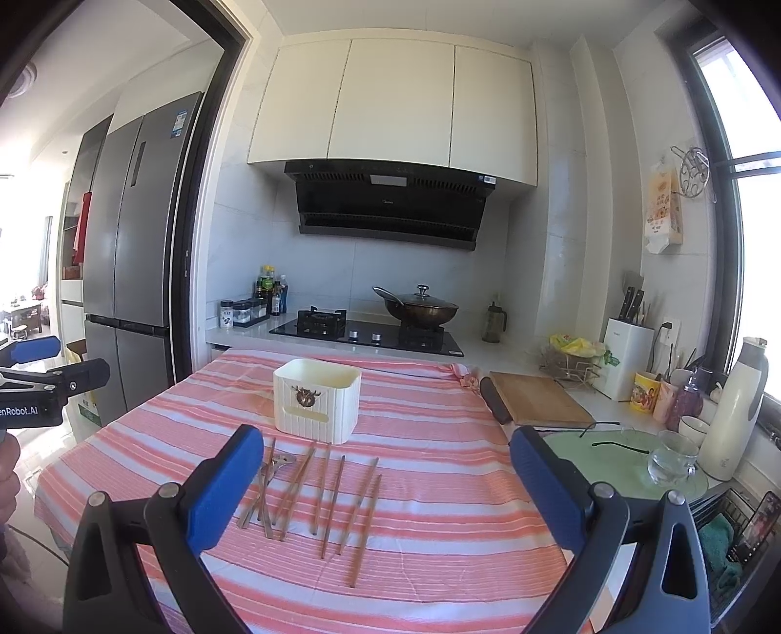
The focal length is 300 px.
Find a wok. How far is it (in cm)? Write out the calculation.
Location: (419, 309)
Edges: (385, 306), (458, 306)
Size in the image = 458 − 385 = 73 px
Real size ≈ 29.4 cm
Depth = focal length × real size / size in the image = 300 × 29.4 / 73 = 120.8 cm
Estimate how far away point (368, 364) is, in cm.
96.0
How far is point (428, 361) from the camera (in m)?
0.992
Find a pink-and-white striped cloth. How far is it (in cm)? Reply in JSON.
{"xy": [462, 553], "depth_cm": 31.3}
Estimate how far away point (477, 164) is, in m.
1.015
